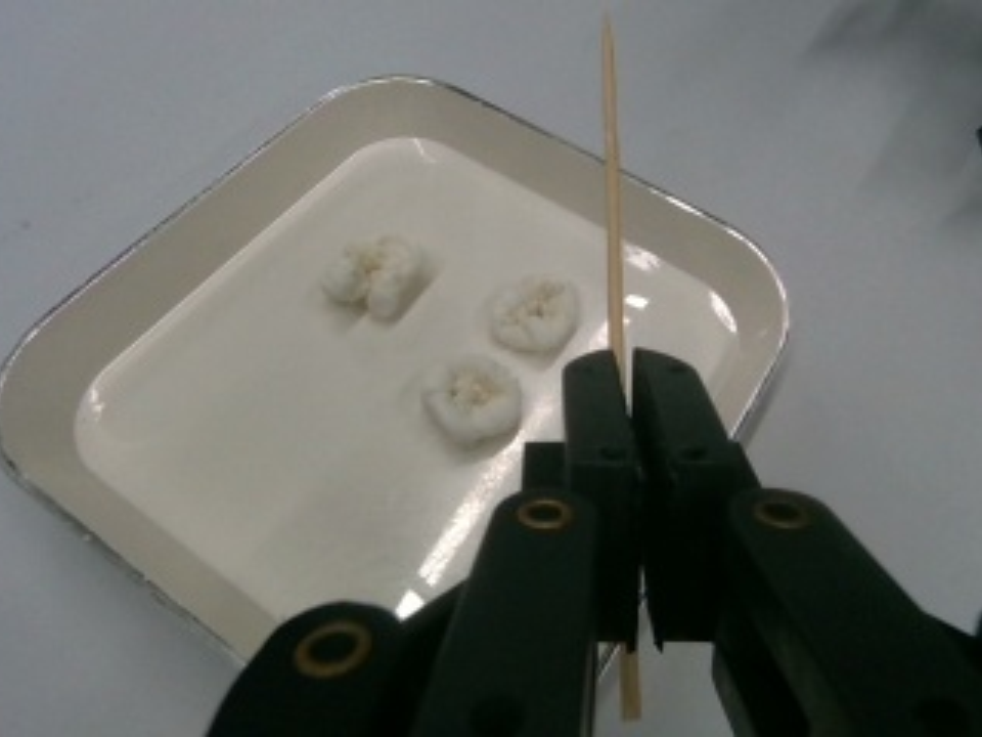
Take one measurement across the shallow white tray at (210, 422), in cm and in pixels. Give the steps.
True size: about 15.0 cm
Opposite edges: (147, 578), (511, 118)
Apparent size = sqrt((511 - 147)^2 + (578 - 118)^2) = 587 px
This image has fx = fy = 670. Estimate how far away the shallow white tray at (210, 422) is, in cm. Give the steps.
Depth = focal length * true size / apparent size = 670 * 15.0 / 587 = 17.1 cm
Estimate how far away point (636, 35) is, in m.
0.250
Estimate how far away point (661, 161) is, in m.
0.219
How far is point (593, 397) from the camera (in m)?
0.091
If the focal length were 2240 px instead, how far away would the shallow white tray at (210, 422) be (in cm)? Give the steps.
Depth = focal length * true size / apparent size = 2240 * 15.0 / 587 = 57.2 cm
